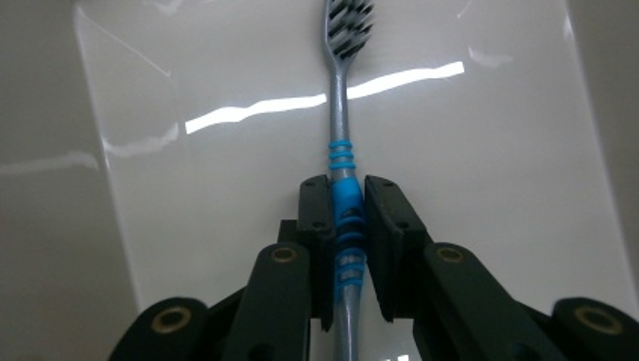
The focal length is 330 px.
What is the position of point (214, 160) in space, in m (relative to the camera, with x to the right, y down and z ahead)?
(-0.036, -0.007, 0.115)

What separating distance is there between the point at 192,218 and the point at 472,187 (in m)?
0.10

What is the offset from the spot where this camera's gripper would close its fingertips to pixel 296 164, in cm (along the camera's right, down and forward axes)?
(-1.8, -1.2, 0.3)

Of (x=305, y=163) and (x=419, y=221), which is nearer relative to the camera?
(x=419, y=221)

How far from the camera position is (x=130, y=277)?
113 millimetres

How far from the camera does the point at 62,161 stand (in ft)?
0.34

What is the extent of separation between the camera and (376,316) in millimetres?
106

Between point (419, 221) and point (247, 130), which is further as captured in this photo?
point (247, 130)

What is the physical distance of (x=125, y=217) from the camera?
0.11 metres

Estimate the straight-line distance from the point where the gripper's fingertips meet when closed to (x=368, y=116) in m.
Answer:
0.03

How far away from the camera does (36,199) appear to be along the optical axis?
0.09m

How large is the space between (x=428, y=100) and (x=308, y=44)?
4.8cm

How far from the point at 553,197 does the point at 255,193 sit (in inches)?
4.25

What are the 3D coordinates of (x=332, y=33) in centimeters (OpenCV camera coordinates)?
(0.4, -4.5, 10.0)

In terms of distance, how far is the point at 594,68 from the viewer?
11.1 cm

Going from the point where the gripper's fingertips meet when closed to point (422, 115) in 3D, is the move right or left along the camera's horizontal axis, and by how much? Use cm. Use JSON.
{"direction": "right", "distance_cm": 2.7}

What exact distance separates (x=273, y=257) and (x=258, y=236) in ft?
0.15

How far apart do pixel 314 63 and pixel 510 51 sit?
0.07 m

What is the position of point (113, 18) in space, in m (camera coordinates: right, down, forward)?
(-0.072, -0.057, 0.115)

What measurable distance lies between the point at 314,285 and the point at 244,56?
8.4 cm

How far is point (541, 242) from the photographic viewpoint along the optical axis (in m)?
0.12

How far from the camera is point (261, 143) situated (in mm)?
115

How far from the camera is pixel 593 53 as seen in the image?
0.364 feet

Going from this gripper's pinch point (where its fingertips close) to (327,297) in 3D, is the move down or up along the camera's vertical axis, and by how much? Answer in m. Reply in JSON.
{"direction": "down", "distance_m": 0.020}

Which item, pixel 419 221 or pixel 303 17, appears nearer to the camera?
pixel 419 221
